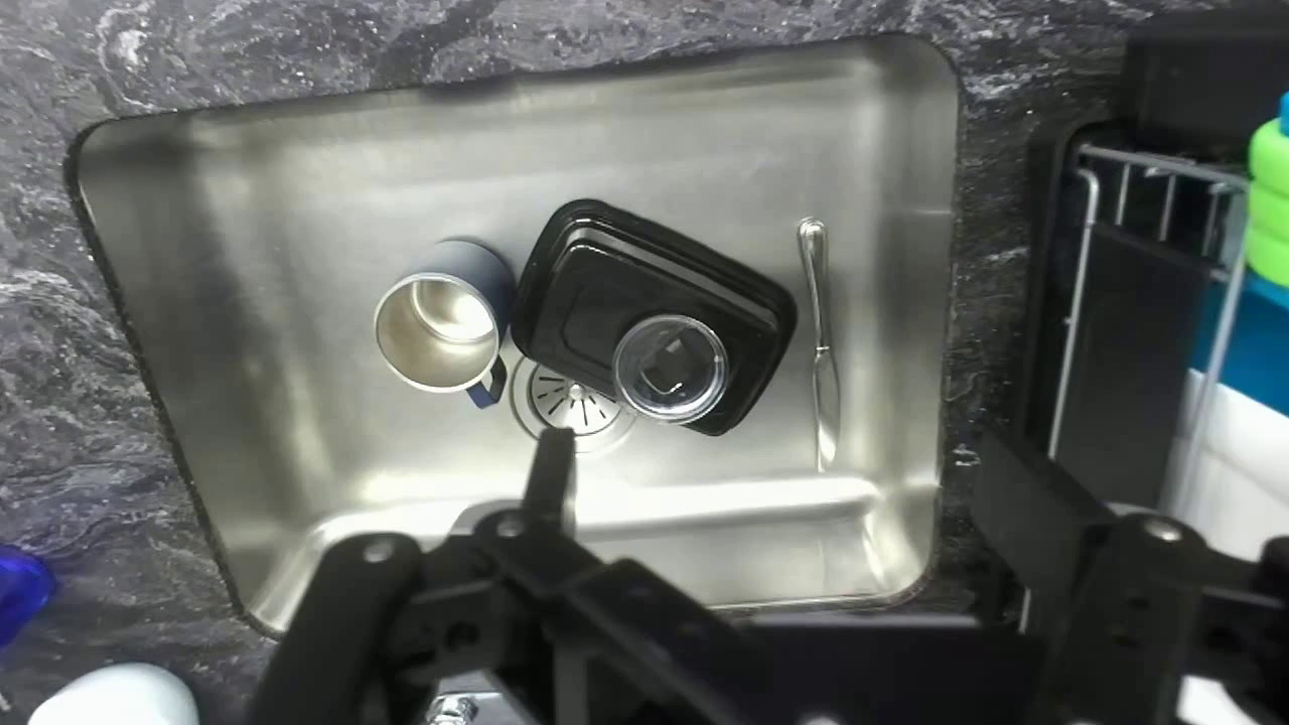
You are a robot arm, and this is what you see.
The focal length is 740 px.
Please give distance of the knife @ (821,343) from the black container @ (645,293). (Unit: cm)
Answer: 16.5
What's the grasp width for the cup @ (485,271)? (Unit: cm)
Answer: 9.6
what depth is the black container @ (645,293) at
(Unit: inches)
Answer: 21.8
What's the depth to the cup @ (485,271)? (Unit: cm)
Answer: 54.5
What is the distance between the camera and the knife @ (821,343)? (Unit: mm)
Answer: 619
